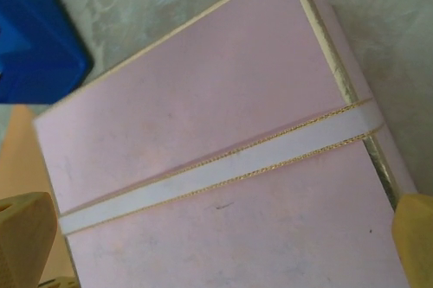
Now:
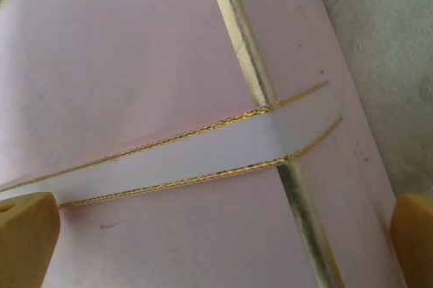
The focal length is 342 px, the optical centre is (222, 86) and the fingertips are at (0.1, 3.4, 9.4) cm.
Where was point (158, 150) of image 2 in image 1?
[276, 140]
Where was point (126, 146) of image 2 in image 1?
[246, 142]
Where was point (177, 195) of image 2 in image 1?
[288, 172]
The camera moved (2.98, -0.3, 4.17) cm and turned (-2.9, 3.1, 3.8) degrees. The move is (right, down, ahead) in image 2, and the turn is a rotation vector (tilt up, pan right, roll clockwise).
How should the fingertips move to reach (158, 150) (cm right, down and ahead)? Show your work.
In image 1: (276, 140)
Lens distortion: small
With the camera's turn undone = (276, 140) rotated by (2.9, -3.1, -3.8) degrees = (260, 119)
Parallax in x = 260 - 158 = 102 px
Pixels from centre = 260 - 222 = 38 px
Depth = (focal length * move right - pixels from centre * move ahead) / parallax = (342 * 2.98 - 38 * 4.17) / 102 = (1019.16 - 158.46) / 102 = 860.7 / 102 = 8.4 cm
Right of the camera = (x - centre x) * depth / focal length = (158 - 222) * 8.4 / 342 = -1.6 cm
Down from the camera = (y - centre y) * depth / focal length = (150 - 86) * 8.4 / 342 = 1.6 cm
From the fingertips = (right, down, depth) - fingertips = (-1.6, 1.6, 8.4) - (0.1, 3.4, 9.4) = (-1.7, -1.8, -1.0) cm
If I closed now, would that point be between the fingertips? no
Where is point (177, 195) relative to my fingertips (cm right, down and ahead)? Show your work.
In image 1: (288, 172)
Lens distortion: small
With the camera's turn undone = (288, 172) rotated by (2.9, -3.1, -3.8) degrees = (273, 149)
Parallax in x = 273 - 177 = 96 px
Pixels from centre = 273 - 222 = 51 px
Depth = (focal length * move right - pixels from centre * move ahead) / parallax = (342 * 2.98 - 51 * 4.17) / 96 = (1019.16 - 212.67) / 96 = 806.49 / 96 = 8.4 cm
Right of the camera = (x - centre x) * depth / focal length = (177 - 222) * 8.4 / 342 = -1.1 cm
Down from the camera = (y - centre y) * depth / focal length = (195 - 86) * 8.4 / 342 = 2.7 cm
From the fingertips = (right, down, depth) - fingertips = (-1.1, 2.7, 8.4) - (0.1, 3.4, 9.4) = (-1.2, -0.7, -1.0) cm
If I closed now, would that point be between the fingertips? maybe
